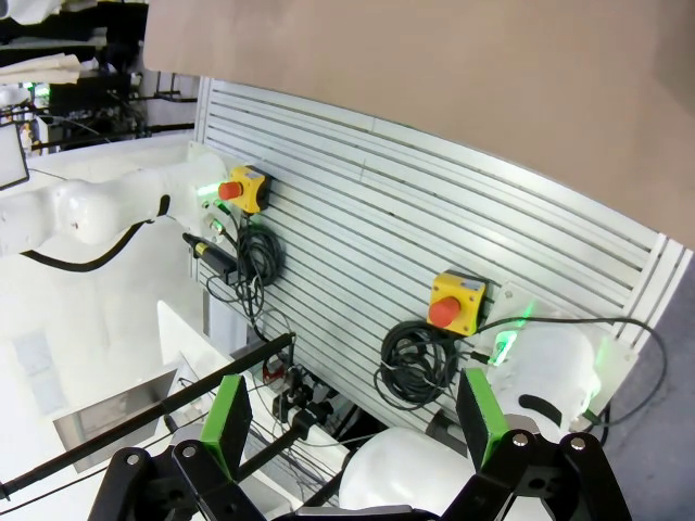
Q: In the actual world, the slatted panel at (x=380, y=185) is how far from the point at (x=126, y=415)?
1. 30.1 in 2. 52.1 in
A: 1
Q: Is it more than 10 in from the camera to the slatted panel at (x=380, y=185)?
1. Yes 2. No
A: 1
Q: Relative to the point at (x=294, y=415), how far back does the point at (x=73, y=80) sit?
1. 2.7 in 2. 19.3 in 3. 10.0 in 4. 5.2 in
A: 2
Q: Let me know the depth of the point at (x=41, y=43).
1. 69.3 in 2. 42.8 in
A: 2
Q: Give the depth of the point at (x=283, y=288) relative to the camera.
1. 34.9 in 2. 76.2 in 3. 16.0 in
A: 1
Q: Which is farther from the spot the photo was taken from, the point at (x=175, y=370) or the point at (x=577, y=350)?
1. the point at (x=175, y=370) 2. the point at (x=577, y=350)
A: 1
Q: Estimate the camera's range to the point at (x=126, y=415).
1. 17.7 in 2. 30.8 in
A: 2
